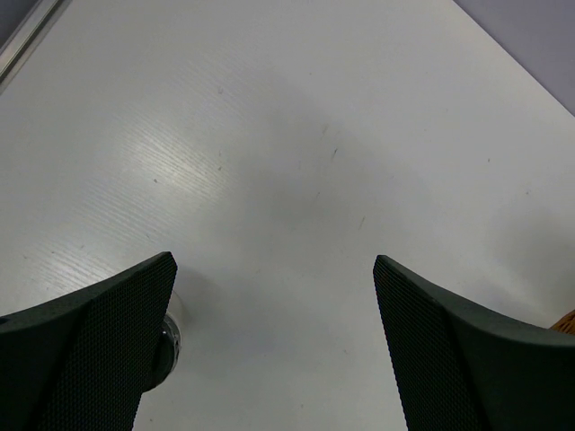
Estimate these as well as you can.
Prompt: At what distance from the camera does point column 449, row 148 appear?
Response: It's 0.44 m away.

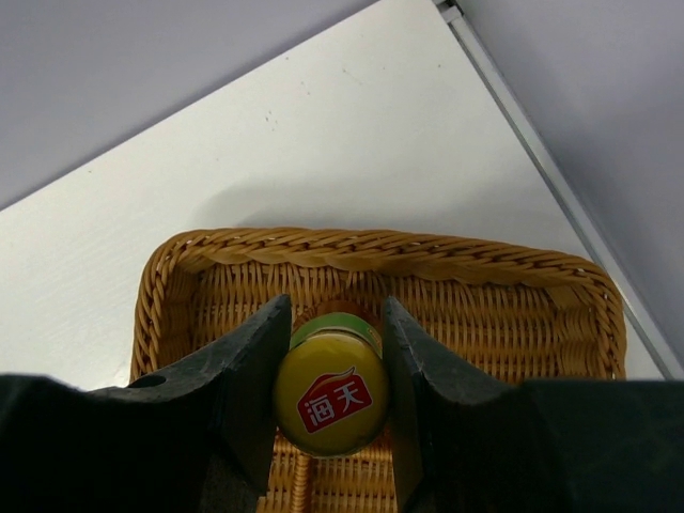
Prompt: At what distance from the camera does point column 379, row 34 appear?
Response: It's 0.32 m away.

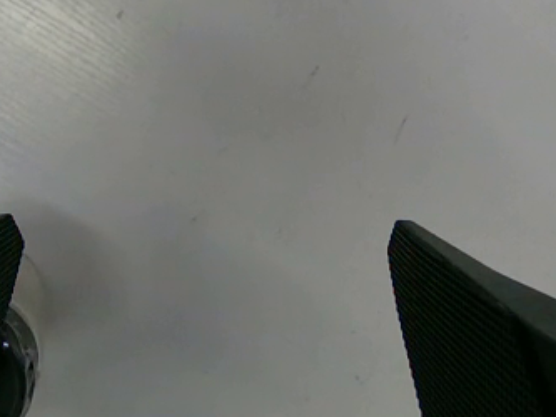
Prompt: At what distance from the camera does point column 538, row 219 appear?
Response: It's 0.43 m away.

